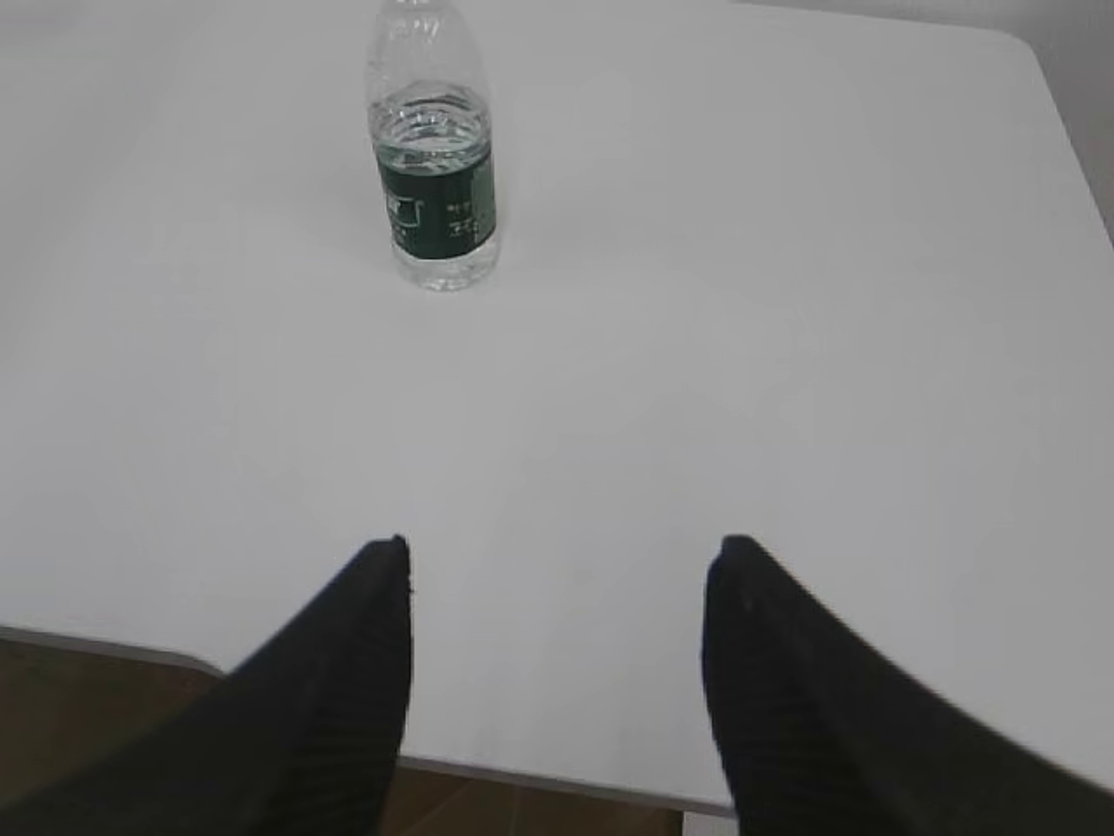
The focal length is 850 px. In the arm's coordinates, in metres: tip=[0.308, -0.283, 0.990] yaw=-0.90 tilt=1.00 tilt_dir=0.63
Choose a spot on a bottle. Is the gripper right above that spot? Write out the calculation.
Bottle: pixel (432, 166)
Going straight down, the gripper lands at: (505, 801)
Offset right in the picture ≈ -0.040 m
Offset up in the picture ≈ 0.265 m
Picture right, in the arm's axes = (cos(yaw), sin(yaw)) = (cos(-0.90), sin(-0.90)) = (0.622, -0.783)
Picture up, in the arm's axes = (-sin(yaw), cos(yaw)) = (0.783, 0.622)
Move = offset right * picture right + offset up * picture up = -0.040 * (0.622, -0.783) + 0.265 * (0.783, 0.622) = (0.183, 0.196) m
New position = tip + move = (0.308, -0.283) + (0.183, 0.196) = (0.491, -0.087) m
Length of the move = sqrt(0.183^2 + 0.196^2) = 0.268 m
Lined up (within 0.02 m)? 0.268 >= 0.02, so no
